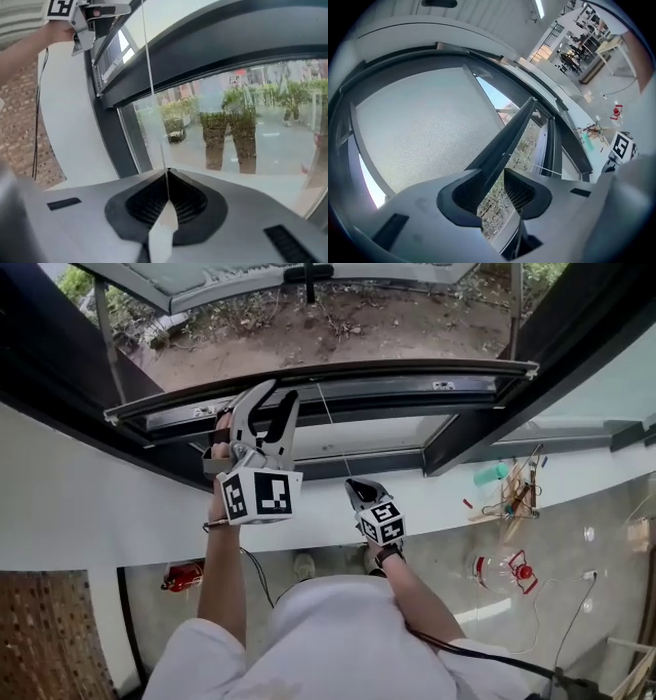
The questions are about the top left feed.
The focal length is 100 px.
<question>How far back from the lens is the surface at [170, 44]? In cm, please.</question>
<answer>approximately 14.6cm</answer>
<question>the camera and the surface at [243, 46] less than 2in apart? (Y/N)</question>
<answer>N</answer>
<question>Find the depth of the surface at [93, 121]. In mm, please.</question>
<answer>approximately 459mm</answer>
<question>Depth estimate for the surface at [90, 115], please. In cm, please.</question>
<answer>approximately 44.8cm</answer>
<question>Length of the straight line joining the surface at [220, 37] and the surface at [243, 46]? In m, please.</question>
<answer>approximately 0.038m</answer>
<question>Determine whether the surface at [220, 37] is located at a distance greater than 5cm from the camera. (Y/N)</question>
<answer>Y</answer>
